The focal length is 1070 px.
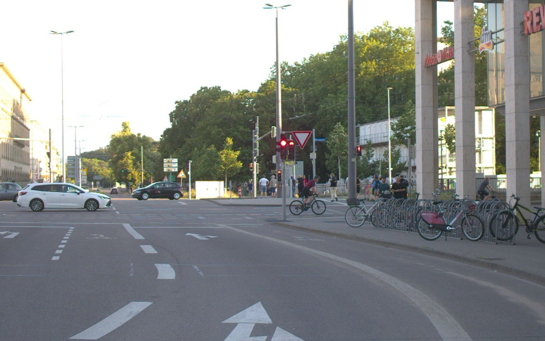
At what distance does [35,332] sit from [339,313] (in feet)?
10.8

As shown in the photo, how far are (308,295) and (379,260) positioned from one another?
6.64 metres

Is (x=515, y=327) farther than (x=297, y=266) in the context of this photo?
No

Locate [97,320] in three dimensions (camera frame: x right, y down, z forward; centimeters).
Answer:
(-174, 147, 1065)

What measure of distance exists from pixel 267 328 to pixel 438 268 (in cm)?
835

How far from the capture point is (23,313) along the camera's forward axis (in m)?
11.2

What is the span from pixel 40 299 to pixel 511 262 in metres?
8.80

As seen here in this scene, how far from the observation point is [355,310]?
1172 cm

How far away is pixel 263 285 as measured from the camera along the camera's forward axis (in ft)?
47.5

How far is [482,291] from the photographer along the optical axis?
14.1 metres

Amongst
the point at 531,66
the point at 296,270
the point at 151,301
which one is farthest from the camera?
the point at 531,66

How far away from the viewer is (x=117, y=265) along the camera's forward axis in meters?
17.6

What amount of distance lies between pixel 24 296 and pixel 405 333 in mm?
5002

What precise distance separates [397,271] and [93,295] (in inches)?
237

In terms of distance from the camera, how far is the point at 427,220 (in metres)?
26.1

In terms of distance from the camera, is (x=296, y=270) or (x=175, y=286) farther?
(x=296, y=270)

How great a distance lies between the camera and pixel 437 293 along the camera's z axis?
1361 centimetres

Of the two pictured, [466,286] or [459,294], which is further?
[466,286]

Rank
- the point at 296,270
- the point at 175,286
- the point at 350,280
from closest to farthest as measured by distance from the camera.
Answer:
the point at 175,286 < the point at 350,280 < the point at 296,270

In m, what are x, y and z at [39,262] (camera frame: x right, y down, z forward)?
(-3.92, 1.53, 18.10)

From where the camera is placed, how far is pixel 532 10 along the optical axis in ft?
114

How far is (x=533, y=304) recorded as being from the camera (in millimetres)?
12557

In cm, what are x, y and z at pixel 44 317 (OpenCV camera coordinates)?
(-230, 147, 1087)
